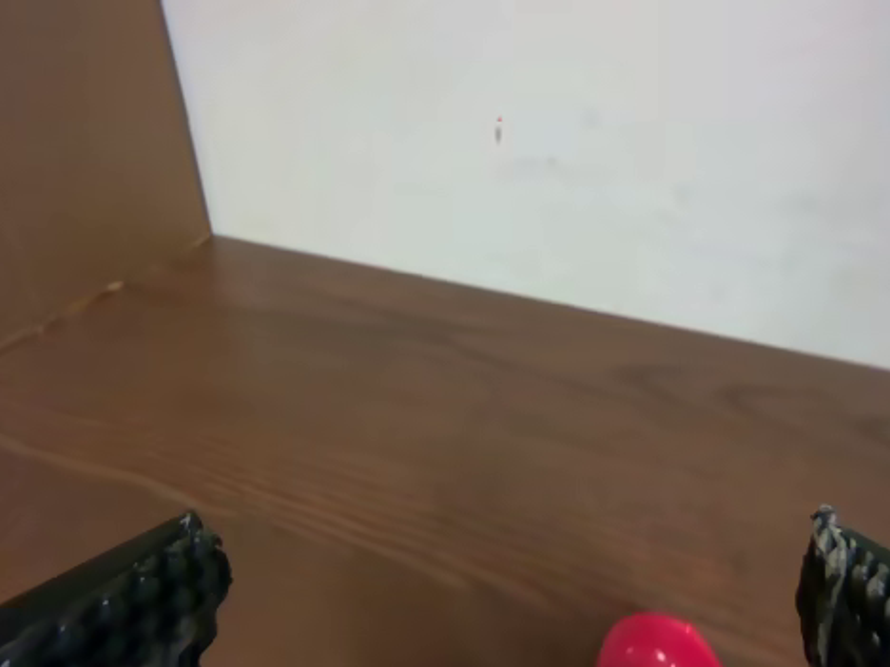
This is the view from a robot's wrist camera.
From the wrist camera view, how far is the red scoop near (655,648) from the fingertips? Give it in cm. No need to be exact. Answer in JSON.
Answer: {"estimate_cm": 27}
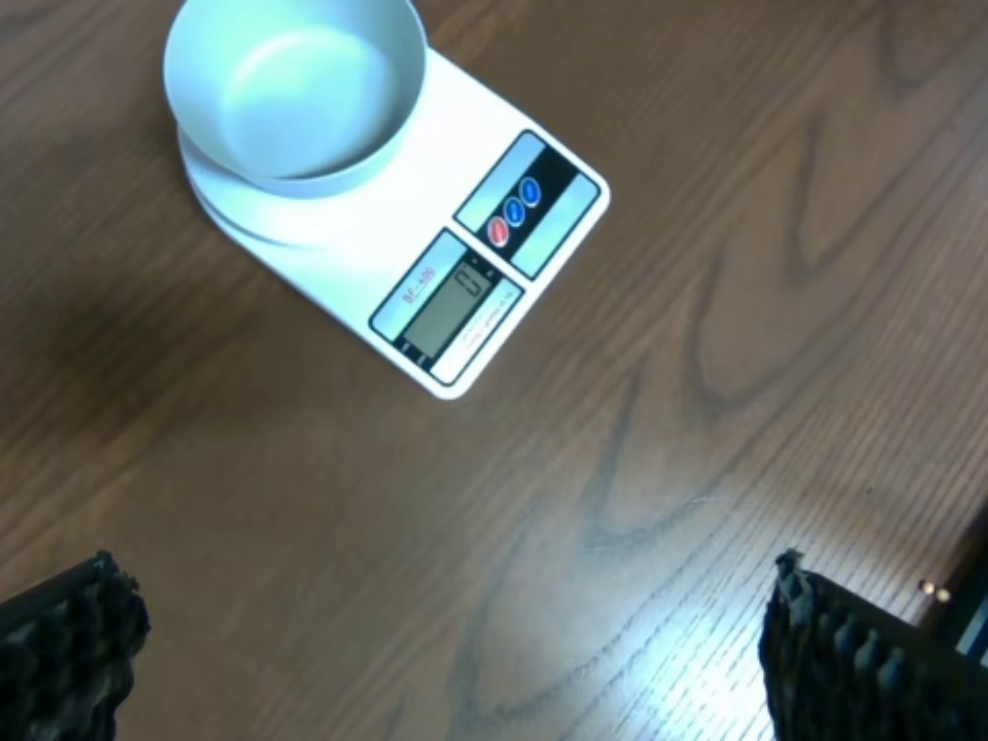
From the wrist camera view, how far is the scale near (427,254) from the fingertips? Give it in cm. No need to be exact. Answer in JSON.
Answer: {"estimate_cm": 28}
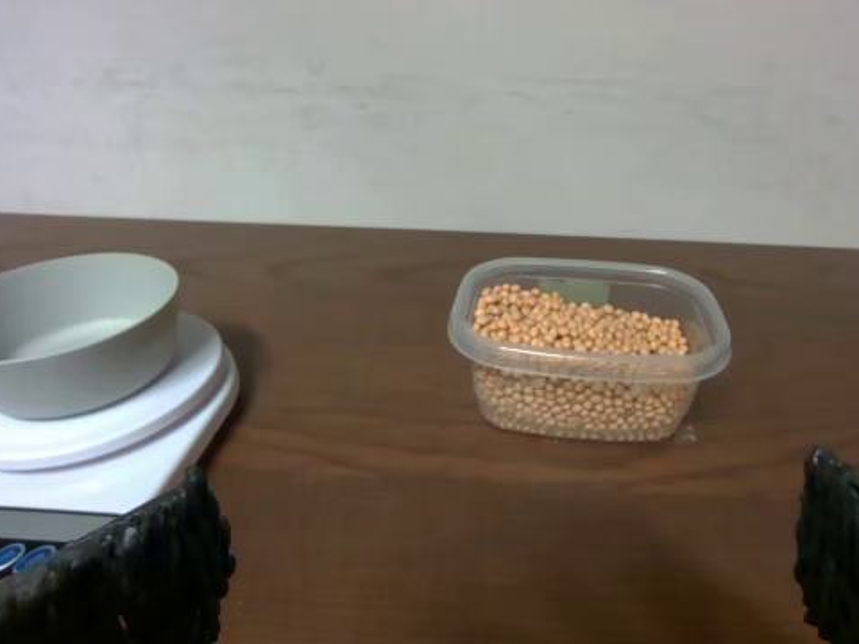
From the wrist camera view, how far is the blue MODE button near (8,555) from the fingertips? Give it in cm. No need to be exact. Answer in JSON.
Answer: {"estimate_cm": 28}
